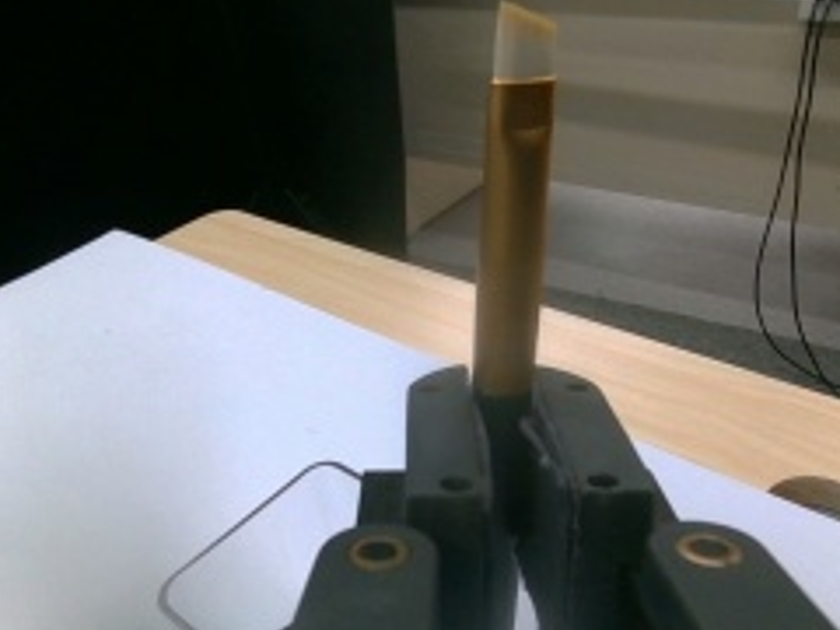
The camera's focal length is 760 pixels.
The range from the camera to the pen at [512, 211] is 9cm.
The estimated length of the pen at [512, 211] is 5cm.
